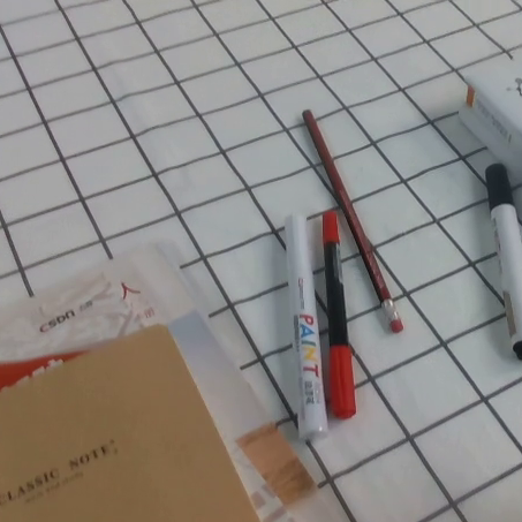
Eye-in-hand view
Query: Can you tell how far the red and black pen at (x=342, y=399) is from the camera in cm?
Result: 35.9
